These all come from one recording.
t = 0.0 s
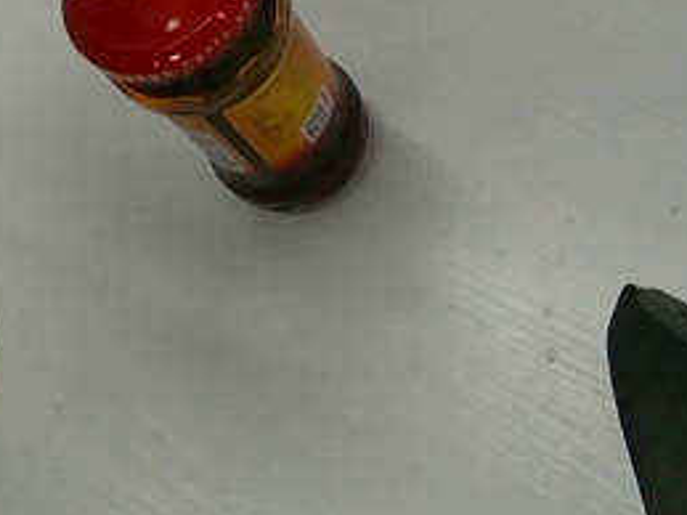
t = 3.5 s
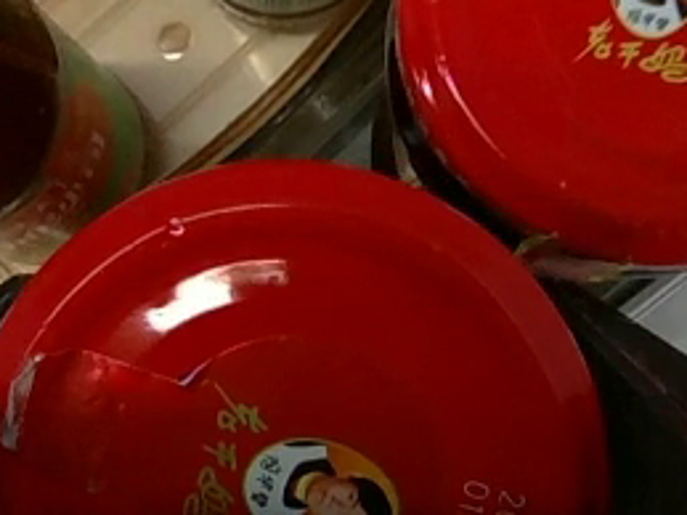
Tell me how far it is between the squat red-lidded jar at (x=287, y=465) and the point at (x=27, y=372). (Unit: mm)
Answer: 26mm
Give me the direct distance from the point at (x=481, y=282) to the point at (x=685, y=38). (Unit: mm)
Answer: Best guess: 47mm.
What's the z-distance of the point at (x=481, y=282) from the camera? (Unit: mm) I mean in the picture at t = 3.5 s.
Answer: Maybe 103mm.
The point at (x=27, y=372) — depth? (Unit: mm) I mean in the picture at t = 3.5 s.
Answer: Roughly 100mm.
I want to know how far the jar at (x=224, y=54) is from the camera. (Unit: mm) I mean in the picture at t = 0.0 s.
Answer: 304mm or so.
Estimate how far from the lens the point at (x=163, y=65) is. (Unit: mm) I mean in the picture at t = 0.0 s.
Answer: Looks like 301mm.
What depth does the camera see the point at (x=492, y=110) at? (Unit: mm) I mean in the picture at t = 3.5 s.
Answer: It's roughly 127mm from the lens.
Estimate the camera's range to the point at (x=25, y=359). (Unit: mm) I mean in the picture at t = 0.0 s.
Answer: That's 436mm.
